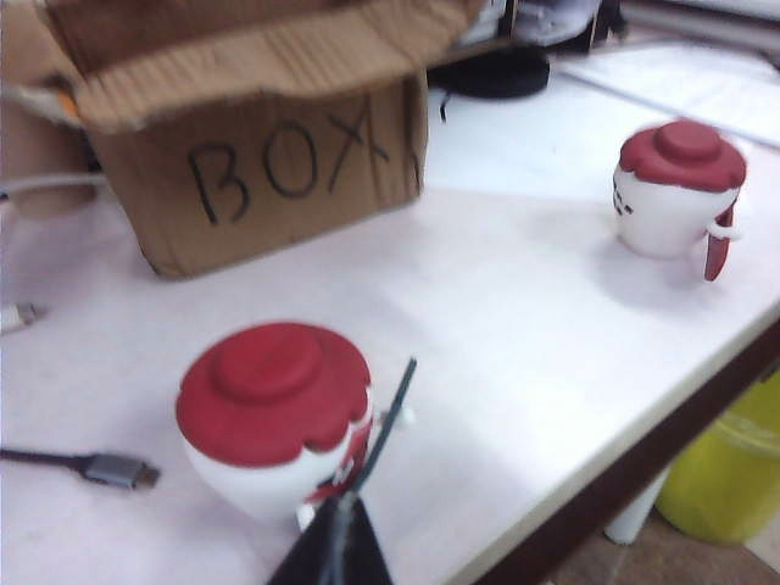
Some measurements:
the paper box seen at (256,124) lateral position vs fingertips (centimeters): 7.3 to the left
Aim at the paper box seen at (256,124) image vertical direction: up
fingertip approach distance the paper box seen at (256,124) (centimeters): 25.1
